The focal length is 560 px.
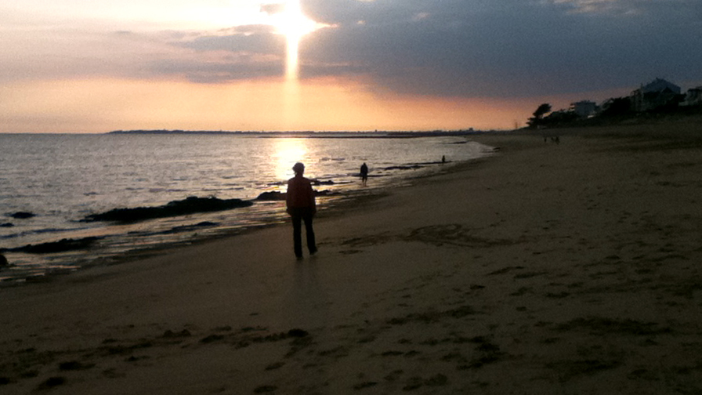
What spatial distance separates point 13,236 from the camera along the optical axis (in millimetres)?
19391

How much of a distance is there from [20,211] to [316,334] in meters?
24.7

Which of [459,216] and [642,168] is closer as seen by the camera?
[459,216]

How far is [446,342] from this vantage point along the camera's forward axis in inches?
203

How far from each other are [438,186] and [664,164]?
371 inches

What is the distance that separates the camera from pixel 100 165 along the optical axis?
231 feet

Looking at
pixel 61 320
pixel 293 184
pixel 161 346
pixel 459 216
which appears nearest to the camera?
pixel 161 346

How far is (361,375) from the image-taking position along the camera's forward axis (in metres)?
4.62

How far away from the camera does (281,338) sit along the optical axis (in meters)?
5.98

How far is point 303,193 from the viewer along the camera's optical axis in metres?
11.2

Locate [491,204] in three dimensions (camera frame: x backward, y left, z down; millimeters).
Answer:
(-15234, -3849, 182)

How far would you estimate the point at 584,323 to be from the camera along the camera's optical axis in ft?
17.2

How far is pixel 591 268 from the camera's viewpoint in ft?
23.4

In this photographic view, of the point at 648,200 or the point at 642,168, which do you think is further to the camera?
the point at 642,168

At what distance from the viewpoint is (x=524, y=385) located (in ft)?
13.4

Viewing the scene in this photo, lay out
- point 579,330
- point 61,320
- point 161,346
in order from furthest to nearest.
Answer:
point 61,320, point 161,346, point 579,330

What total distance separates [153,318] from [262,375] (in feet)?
9.92

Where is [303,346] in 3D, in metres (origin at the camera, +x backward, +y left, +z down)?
(-5.61, 0.48, 1.50)

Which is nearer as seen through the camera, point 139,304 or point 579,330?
point 579,330

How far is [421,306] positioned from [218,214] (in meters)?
17.6

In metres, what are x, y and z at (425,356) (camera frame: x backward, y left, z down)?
(-4.85, -0.64, 1.39)

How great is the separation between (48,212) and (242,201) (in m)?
9.10

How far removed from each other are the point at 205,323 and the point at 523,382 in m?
4.18
